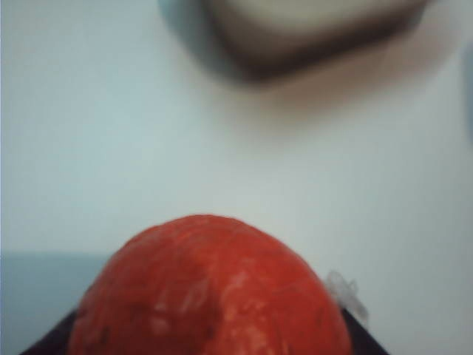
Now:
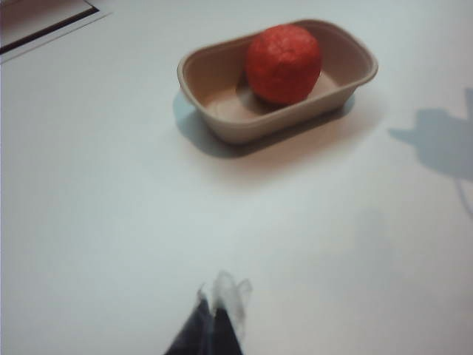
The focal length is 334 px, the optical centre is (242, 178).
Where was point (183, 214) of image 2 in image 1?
[177, 173]
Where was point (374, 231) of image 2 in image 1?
[441, 214]
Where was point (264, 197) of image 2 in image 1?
[298, 152]
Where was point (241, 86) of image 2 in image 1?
out of view
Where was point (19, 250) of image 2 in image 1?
out of view
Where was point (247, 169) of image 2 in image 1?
[273, 105]
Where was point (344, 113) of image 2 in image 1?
[407, 31]
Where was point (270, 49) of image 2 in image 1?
out of view
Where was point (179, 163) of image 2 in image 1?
[168, 82]
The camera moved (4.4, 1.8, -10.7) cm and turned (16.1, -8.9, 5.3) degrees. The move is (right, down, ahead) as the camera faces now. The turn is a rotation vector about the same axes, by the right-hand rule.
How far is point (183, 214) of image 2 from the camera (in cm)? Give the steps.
Match in image 1: (177, 173)
Lens distortion: small
With the camera's turn undone = (177, 173) rotated by (-16.1, 8.9, -5.3) degrees = (233, 272)
Parallax in y = 272 - 214 = 58 px
Pixels from centre = 272 - 178 = 94 px
Depth = (focal length × move down - pixels from centre × move ahead) / parallax = (334 × 1.8 - 94 × (-10.7)) / 58 = (601.2 - (-1005.8)) / 58 = 1607 / 58 = 27.7 cm
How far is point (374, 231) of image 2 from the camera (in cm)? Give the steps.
Match in image 1: (441, 214)
Lens distortion: small
With the camera's turn undone = (441, 214) rotated by (-16.1, 8.9, -5.3) degrees = (545, 300)
Parallax in x = 545 - 374 = 171 px
Pixels from centre = 545 - 242 = 303 px
Depth = (focal length × move right - pixels from centre × move ahead) / parallax = (334 × 4.4 - 303 × (-10.7)) / 171 = (1469.6 - (-3242.1)) / 171 = 4711.7 / 171 = 27.6 cm
